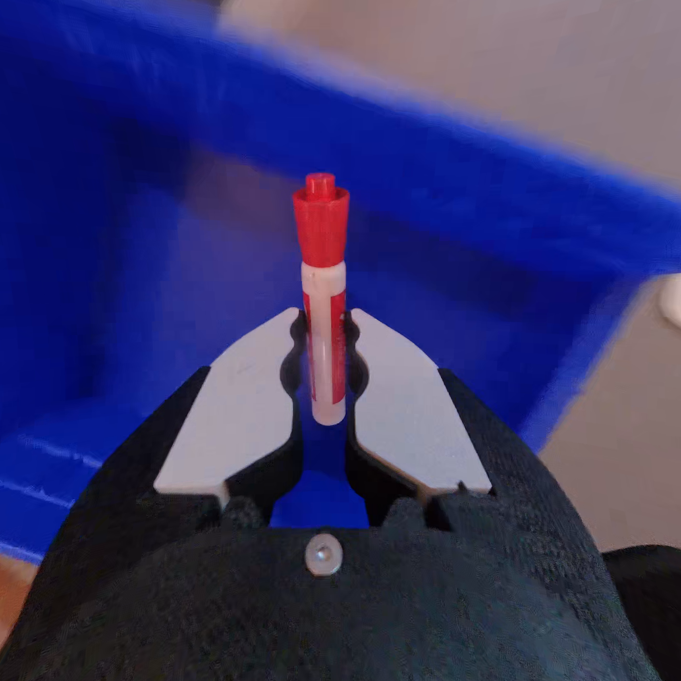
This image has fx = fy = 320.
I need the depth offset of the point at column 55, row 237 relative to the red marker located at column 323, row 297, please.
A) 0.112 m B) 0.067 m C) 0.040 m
C
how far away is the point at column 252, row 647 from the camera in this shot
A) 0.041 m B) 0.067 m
A
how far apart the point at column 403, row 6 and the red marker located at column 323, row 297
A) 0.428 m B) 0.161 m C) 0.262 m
B
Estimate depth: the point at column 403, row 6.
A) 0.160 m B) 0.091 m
A
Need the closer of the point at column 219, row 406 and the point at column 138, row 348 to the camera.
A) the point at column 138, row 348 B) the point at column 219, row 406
B
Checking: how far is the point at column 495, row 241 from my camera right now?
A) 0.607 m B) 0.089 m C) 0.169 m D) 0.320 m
C
